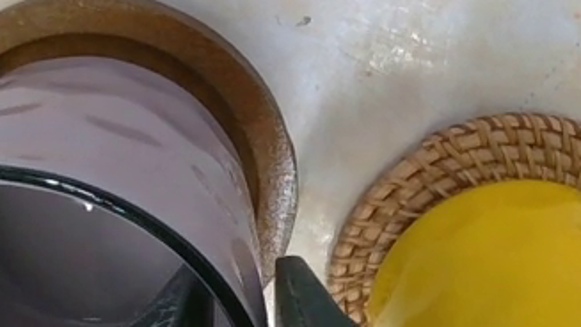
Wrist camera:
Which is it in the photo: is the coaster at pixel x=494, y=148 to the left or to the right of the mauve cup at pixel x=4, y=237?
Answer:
right
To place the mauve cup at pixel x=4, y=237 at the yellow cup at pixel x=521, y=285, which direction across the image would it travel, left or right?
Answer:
right
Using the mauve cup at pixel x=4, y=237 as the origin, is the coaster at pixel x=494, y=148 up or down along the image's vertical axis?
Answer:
up
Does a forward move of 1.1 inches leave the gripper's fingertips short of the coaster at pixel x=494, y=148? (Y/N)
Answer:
Y
